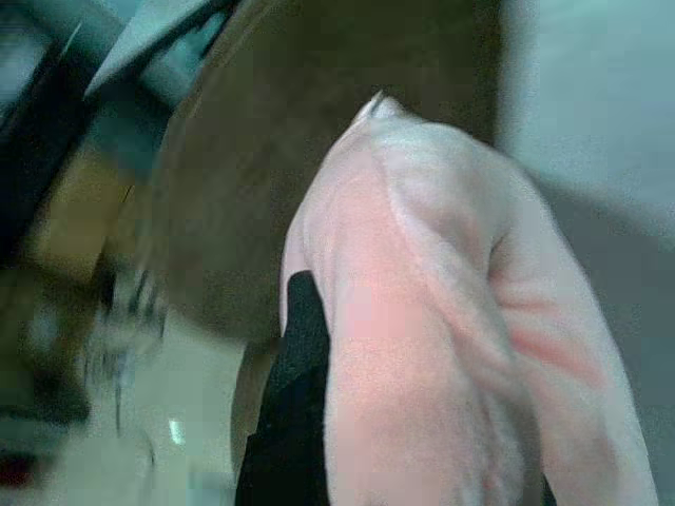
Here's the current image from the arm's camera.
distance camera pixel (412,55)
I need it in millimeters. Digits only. 403
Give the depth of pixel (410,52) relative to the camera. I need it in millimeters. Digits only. 403
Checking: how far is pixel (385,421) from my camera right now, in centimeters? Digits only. 7.1
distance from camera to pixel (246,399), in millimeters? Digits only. 644
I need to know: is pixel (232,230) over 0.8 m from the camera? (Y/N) N.
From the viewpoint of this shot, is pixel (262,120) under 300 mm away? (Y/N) N.
